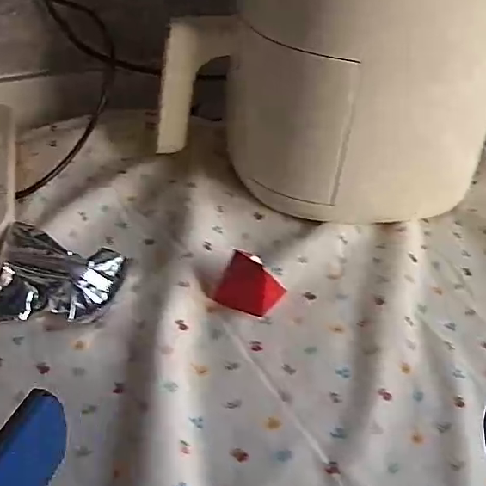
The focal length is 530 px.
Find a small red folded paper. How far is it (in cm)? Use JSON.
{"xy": [244, 284], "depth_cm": 31.2}
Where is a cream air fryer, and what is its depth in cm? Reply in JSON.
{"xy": [367, 56], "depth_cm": 31.1}
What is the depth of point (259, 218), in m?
0.395
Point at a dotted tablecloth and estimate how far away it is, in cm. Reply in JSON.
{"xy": [273, 469], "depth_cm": 24.2}
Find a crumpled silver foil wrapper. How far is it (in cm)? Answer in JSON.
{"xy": [59, 284], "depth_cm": 29.0}
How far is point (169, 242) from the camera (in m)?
0.356
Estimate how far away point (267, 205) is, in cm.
39.9
